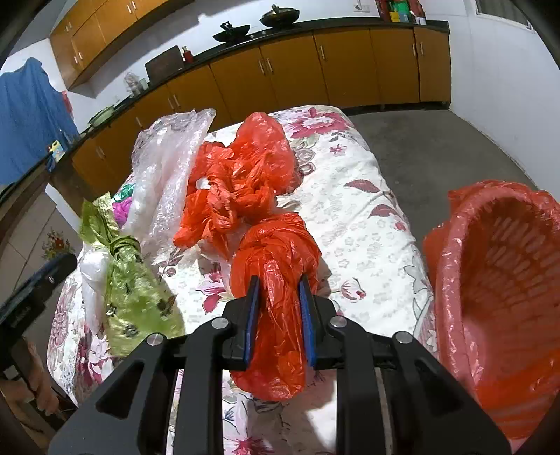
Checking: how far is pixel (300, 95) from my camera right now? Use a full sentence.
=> The estimated depth of pixel (300, 95) from the camera is 1358 millimeters.
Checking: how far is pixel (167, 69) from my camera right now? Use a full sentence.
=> The estimated depth of pixel (167, 69) from the camera is 1469 millimeters.
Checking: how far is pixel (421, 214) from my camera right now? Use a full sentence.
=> The estimated depth of pixel (421, 214) from the camera is 740 millimeters.
